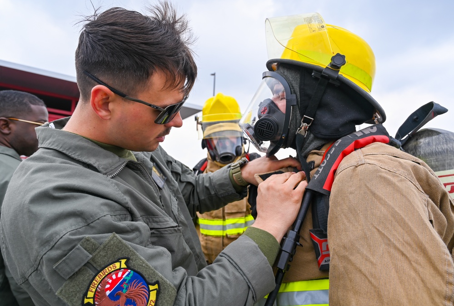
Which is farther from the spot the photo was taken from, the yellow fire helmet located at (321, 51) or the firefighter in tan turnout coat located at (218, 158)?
Probably the firefighter in tan turnout coat.
